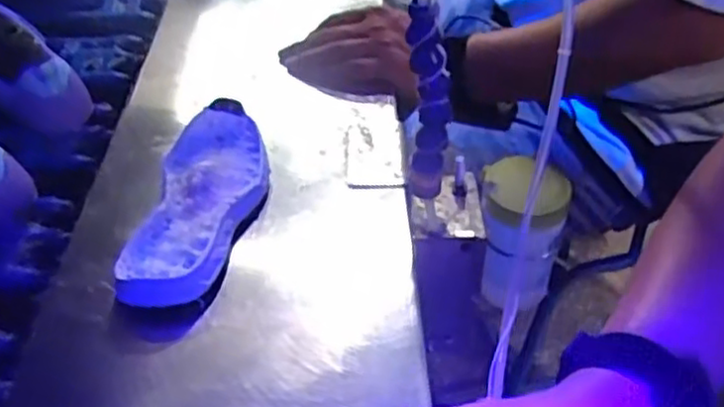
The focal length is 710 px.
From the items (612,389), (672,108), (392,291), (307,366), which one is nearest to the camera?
(612,389)

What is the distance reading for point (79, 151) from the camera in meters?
0.644

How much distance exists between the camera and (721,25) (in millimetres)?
561

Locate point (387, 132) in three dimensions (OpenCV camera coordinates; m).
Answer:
(0.022, -0.060, 0.599)

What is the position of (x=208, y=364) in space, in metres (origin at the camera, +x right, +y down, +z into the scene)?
(-0.091, 0.096, 0.424)

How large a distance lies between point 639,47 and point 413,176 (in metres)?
0.234

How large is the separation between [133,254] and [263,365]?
12.1cm

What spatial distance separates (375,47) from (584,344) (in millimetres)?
398

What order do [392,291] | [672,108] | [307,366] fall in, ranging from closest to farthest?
[307,366] < [392,291] < [672,108]

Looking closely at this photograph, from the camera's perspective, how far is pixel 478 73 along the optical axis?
66.6 centimetres

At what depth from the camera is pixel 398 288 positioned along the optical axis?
0.470 m

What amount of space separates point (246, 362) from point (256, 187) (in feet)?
0.471

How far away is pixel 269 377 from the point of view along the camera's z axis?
0.419m

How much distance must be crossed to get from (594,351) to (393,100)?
0.364 m

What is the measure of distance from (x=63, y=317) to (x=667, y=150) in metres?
0.623

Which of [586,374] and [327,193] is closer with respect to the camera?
[586,374]

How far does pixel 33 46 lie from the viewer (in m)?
0.619

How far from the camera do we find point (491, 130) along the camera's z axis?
74.7 centimetres

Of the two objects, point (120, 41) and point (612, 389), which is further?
point (120, 41)

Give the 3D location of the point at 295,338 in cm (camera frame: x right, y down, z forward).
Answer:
(-4.1, 8.4, 44.2)

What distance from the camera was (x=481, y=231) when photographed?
0.609 m

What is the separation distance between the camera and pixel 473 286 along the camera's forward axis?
0.620 m

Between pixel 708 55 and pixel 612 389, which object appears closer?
pixel 612 389
